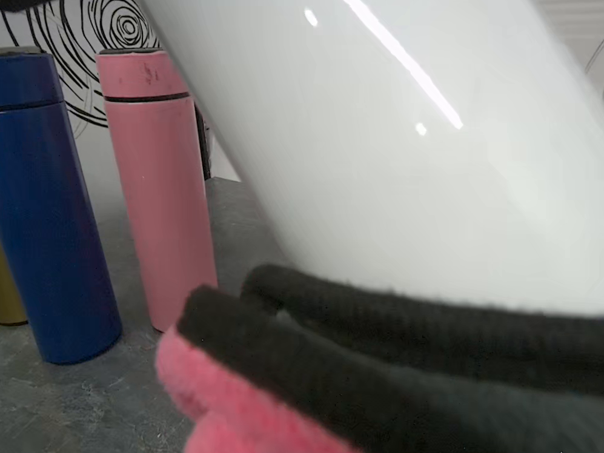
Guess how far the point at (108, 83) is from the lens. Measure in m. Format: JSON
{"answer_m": 0.293}
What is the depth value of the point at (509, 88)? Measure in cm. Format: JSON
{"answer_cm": 5.9}
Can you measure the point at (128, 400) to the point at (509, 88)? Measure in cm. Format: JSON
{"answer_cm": 32.7}
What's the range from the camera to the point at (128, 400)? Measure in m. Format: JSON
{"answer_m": 0.308}
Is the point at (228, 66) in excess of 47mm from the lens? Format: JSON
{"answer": true}
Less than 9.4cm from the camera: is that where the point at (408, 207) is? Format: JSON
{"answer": true}
